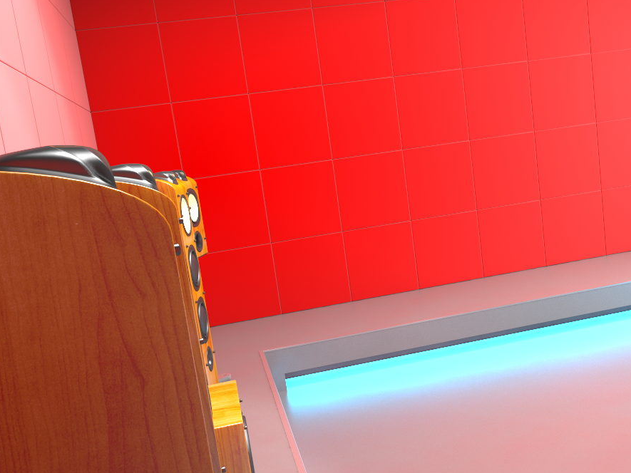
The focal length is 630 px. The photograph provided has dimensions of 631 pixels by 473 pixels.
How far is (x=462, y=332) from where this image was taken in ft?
12.3

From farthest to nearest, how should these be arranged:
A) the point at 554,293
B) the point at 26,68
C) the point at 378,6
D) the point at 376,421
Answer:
1. the point at 378,6
2. the point at 554,293
3. the point at 376,421
4. the point at 26,68

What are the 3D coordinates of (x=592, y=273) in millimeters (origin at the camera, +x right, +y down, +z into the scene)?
(1883, 250, 4264)

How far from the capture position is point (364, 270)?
4.43 metres

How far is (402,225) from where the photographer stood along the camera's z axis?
4.45m

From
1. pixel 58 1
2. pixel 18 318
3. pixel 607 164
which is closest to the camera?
pixel 18 318

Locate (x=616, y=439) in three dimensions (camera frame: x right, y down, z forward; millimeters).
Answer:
(1208, 814, 2502)

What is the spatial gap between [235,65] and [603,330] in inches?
112

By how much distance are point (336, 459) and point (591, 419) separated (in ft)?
3.67

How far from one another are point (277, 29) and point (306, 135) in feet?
2.33

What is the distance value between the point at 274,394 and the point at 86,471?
2462 millimetres

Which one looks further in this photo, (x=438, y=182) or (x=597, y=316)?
(x=438, y=182)

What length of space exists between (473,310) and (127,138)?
2412 mm

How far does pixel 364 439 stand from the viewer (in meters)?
2.83

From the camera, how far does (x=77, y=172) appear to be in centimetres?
49

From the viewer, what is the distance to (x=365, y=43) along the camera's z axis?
4.28 metres

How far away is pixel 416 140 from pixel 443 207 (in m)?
0.52

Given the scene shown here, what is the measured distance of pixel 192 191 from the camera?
2.98 m

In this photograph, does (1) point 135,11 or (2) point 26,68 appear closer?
(2) point 26,68

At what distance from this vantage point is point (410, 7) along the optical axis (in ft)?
14.1

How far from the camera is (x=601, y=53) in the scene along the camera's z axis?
4.59m

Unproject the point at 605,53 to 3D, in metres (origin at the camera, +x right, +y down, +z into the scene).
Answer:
(2.12, -1.34, 4.60)
